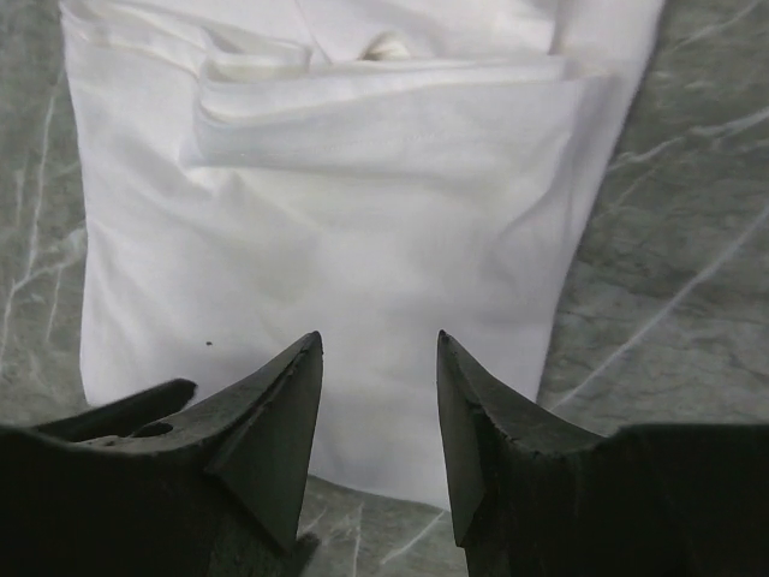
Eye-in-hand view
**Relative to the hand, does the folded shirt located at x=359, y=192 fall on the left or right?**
Left.

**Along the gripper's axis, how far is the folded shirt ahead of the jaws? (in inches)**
About 3.4 in.

